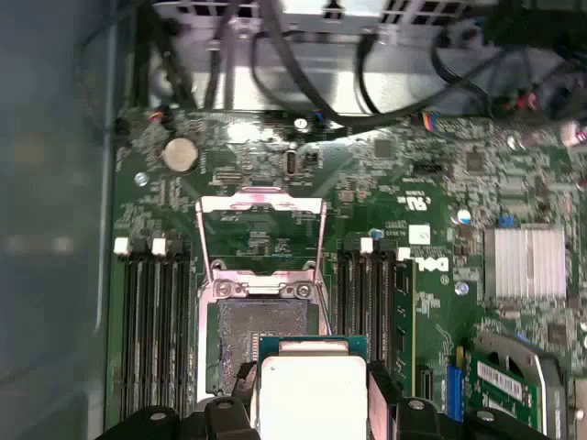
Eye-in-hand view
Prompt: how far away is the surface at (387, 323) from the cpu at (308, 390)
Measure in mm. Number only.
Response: 92

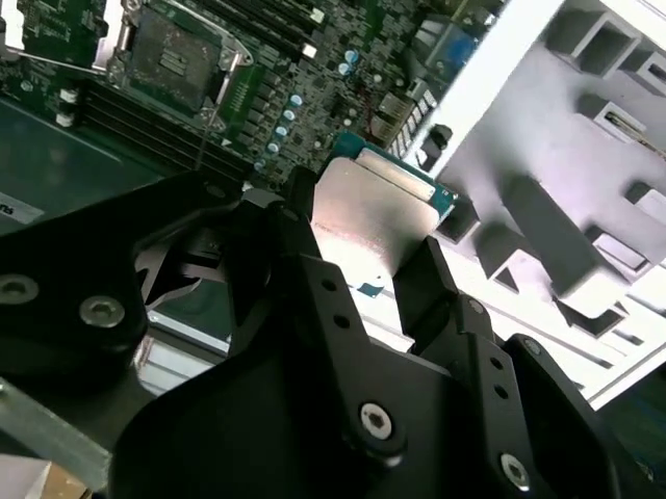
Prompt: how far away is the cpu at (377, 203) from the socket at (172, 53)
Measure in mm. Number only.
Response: 241

